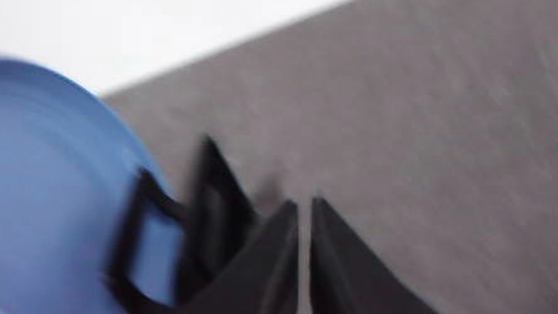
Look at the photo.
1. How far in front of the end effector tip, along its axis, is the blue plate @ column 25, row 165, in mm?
215 millimeters
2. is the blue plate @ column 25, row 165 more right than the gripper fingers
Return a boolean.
false
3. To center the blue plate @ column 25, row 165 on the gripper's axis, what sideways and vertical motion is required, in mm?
left by 177 millimeters / down by 108 millimeters
